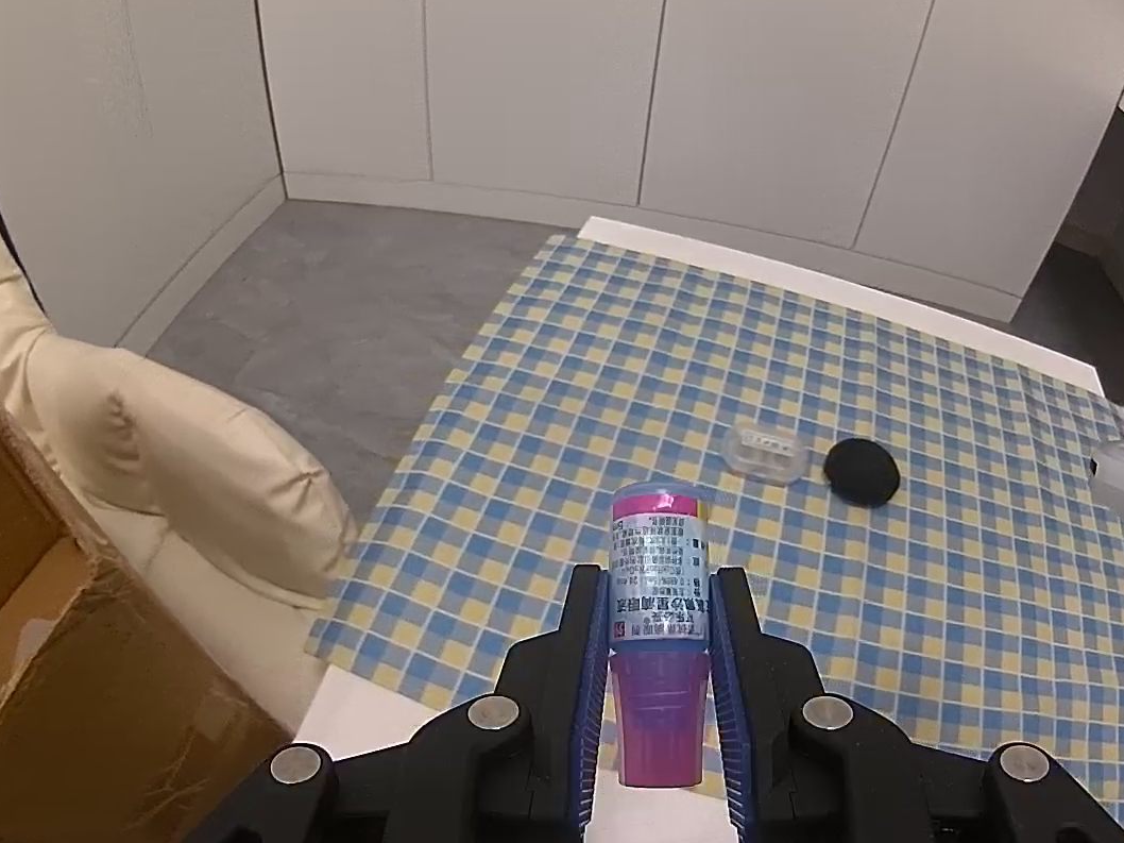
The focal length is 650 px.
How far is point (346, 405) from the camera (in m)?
1.014
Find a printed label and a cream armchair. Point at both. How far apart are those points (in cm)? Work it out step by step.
Printed label: at (658, 560), depth ~ 11.7 cm
Cream armchair: at (209, 499), depth ~ 32.7 cm
Difference in the image plane ~ 26.8 cm
Depth difference = 32.7 - 11.7 = 21.0 cm
Distance = sqrt(difference in the image plane**2 + depth difference**2) = sqrt(26.8**2 + 21.0**2) = 34.0 cm
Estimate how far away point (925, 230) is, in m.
1.265
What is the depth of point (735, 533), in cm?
39.8
